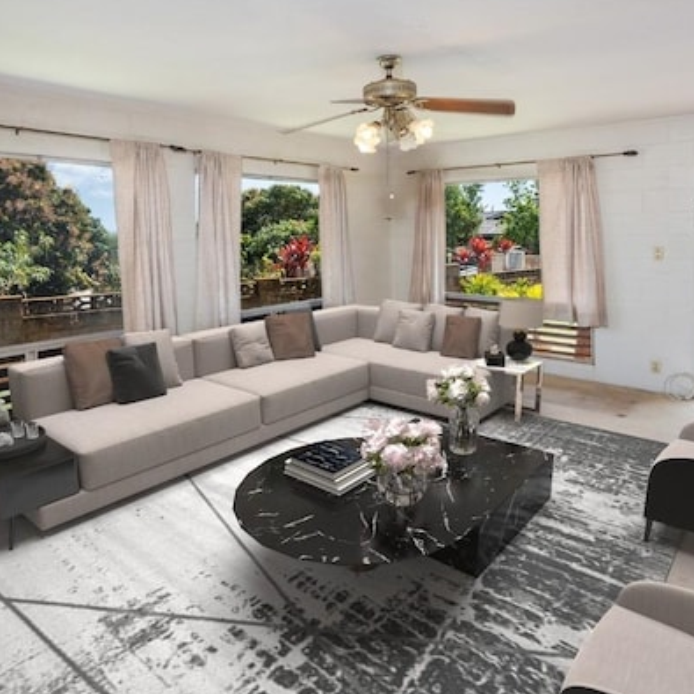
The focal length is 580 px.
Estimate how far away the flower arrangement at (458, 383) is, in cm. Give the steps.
Edge pixels: (426, 387), (490, 387)
Real span: about 35.4 cm
Apparent span = 490 - 426 = 64 px
Distance from the camera = focal length * real span / apparent span = 580 * 35.4 / 64 = 320.8 cm
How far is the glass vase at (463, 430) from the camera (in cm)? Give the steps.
Edge pixels: (463, 405), (463, 456)
Real span: about 28.9 cm
Apparent span = 456 - 405 = 51 px
Distance from the camera = focal length * real span / apparent span = 580 * 28.9 / 51 = 328.7 cm
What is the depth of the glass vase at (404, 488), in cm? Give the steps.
Edge pixels: (375, 482), (428, 482)
Real span: about 23.7 cm
Apparent span = 428 - 375 = 53 px
Distance from the camera = focal length * real span / apparent span = 580 * 23.7 / 53 = 259.4 cm
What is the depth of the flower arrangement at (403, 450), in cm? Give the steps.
Edge pixels: (361, 446), (442, 446)
Real span: about 35.6 cm
Apparent span = 442 - 361 = 81 px
Distance from the camera = focal length * real span / apparent span = 580 * 35.6 / 81 = 254.9 cm
